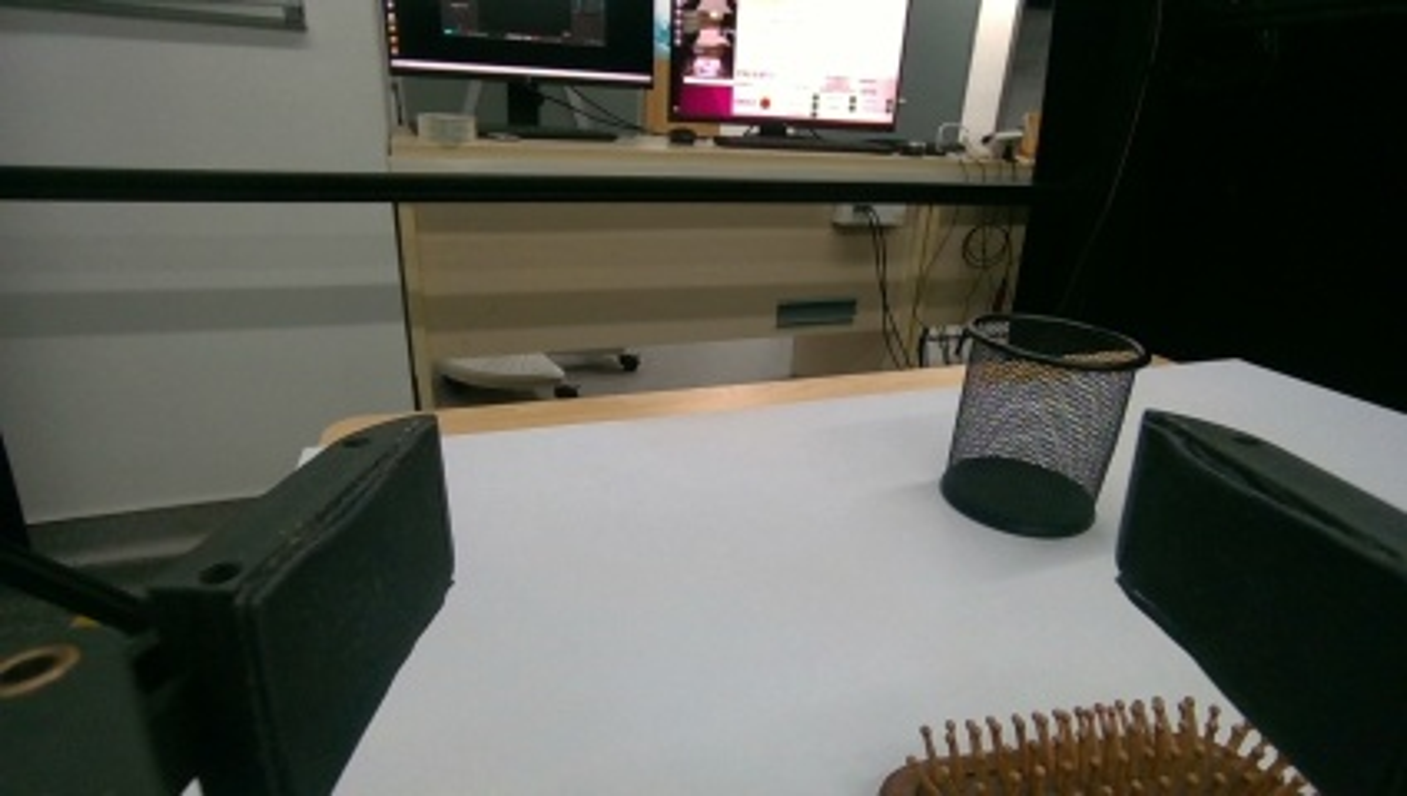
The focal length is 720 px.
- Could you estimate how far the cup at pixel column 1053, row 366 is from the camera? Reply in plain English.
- The depth at the cup at pixel column 1053, row 366 is 343 mm.
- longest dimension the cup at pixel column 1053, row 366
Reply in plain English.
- Judging from the image, the cup at pixel column 1053, row 366 is about 126 mm long.
